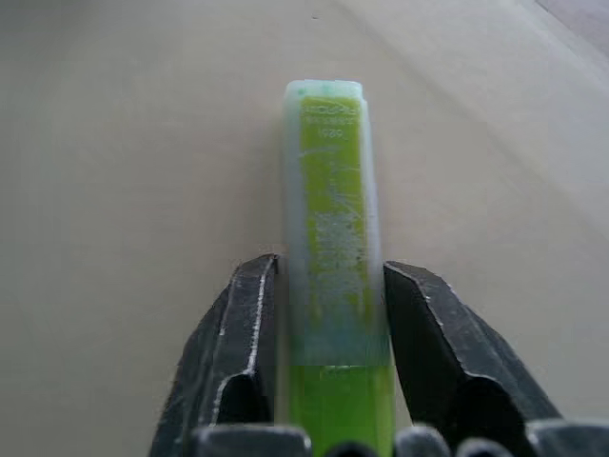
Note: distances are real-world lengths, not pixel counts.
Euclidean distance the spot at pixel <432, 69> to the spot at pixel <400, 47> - 1.3 centimetres.
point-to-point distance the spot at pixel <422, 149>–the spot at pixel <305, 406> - 8.1 centimetres.
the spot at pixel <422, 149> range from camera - 11.7 centimetres.
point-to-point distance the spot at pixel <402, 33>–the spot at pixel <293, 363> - 11.0 centimetres.
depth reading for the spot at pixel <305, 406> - 8.7 centimetres.
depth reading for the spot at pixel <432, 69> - 12.2 centimetres.
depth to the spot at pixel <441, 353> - 6.5 centimetres.
